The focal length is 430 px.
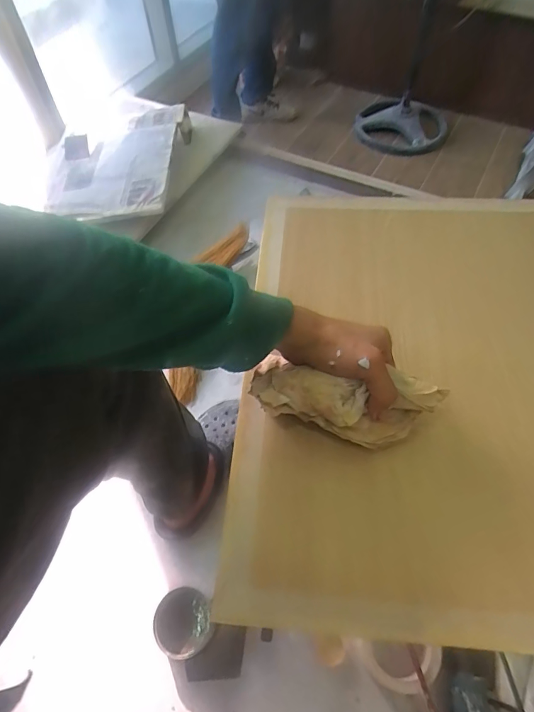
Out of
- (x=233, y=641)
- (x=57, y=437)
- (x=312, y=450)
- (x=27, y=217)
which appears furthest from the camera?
(x=233, y=641)

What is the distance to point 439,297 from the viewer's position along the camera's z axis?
1.585 ft

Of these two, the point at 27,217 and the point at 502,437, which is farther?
the point at 502,437

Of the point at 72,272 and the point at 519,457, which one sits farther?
the point at 519,457

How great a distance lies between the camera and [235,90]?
2081 millimetres

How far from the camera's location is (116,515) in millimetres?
660

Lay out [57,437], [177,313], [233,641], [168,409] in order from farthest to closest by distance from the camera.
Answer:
[233,641], [168,409], [57,437], [177,313]

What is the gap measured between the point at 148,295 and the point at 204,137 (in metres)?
1.180

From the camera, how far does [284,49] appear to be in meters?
2.170

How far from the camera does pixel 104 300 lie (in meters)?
0.299

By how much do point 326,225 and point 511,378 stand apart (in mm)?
286

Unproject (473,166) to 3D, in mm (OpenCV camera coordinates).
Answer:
(892, -819, 1847)

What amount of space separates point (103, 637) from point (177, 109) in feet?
4.123

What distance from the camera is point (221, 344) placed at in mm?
341

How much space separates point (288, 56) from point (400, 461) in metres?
2.511

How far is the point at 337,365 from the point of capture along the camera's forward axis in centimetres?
36.0

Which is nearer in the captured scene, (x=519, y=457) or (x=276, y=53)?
(x=519, y=457)

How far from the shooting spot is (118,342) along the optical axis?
0.315 meters

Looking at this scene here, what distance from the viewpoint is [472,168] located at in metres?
1.846

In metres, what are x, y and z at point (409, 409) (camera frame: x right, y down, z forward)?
(0.126, 0.047, 0.381)

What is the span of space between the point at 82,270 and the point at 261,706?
0.621 meters

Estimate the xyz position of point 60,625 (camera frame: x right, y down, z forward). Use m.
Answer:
(-0.300, 0.392, 0.624)

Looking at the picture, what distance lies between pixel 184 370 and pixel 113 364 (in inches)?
19.71
